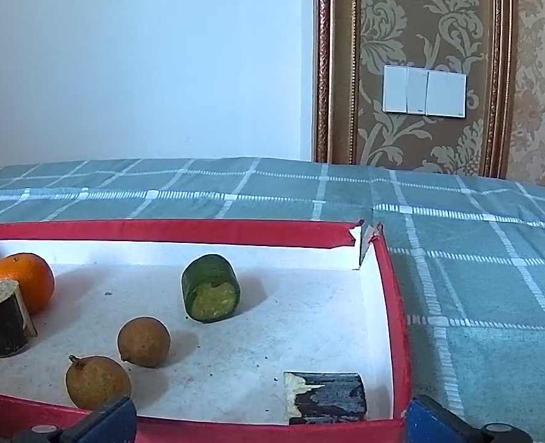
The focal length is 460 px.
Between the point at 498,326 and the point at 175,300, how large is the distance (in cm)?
20.8

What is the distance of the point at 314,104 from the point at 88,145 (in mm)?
450

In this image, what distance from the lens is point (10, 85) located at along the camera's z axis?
818 mm

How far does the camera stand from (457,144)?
88.0 cm

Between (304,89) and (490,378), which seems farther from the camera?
(304,89)

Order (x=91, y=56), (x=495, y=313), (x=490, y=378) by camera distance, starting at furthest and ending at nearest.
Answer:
(x=91, y=56), (x=495, y=313), (x=490, y=378)

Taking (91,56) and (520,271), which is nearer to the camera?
(520,271)

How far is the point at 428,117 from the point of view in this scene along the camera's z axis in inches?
33.74

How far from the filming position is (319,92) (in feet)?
2.654

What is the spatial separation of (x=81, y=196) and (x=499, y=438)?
1.707 feet

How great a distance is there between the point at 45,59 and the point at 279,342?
82.6 centimetres

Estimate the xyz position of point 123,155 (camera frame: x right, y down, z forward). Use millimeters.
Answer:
(-295, -138, 897)

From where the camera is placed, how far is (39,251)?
342 millimetres

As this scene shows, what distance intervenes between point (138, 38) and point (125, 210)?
50.8 cm

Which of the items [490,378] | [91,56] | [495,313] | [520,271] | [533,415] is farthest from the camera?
[91,56]

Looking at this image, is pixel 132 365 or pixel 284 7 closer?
pixel 132 365

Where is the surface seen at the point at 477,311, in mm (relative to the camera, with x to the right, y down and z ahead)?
(136, 56, 282)

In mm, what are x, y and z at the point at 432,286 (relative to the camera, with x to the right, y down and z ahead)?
(113, 44, 315)

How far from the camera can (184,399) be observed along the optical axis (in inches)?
8.15

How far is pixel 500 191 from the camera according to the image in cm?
54.6

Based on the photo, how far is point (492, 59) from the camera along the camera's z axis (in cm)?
83.3

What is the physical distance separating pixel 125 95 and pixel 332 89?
15.44 inches

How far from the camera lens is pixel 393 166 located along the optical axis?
884mm
